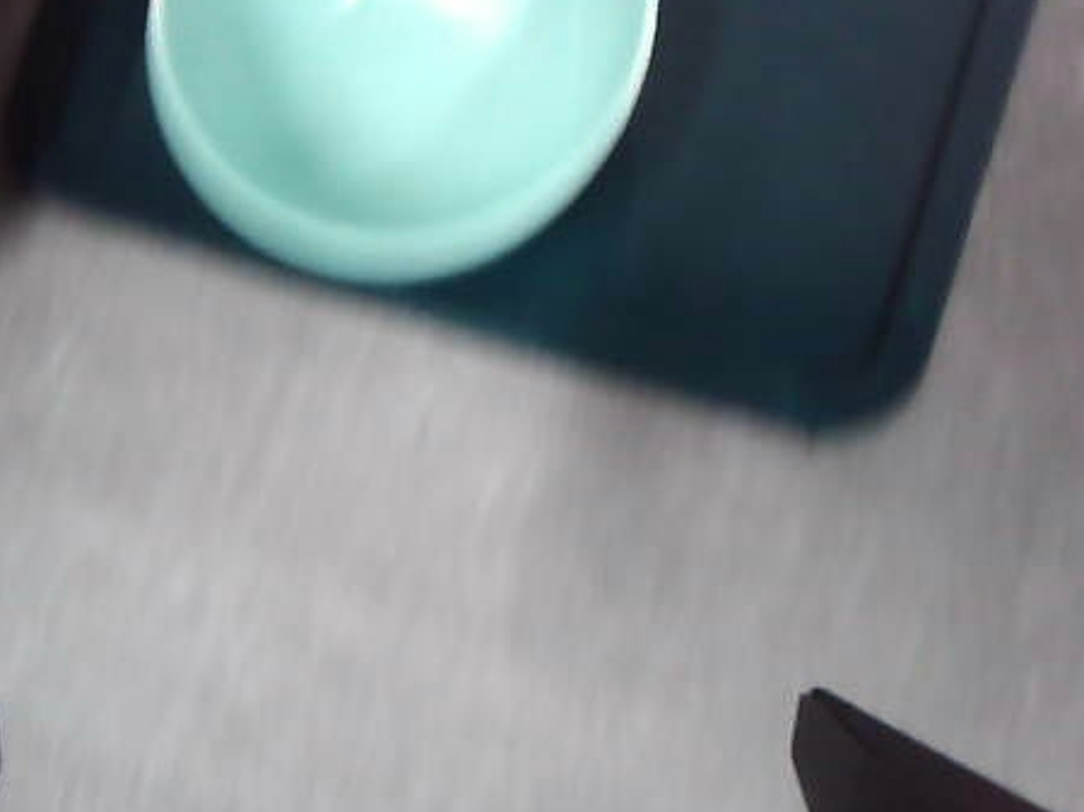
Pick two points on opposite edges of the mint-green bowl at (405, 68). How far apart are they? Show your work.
Actual size ≈ 11.4 cm
Edges: (150, 87), (639, 87)
Apparent size = 639 - 150 = 489 px
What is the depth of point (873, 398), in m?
0.282
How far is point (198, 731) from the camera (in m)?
0.303
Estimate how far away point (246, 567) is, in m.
0.306
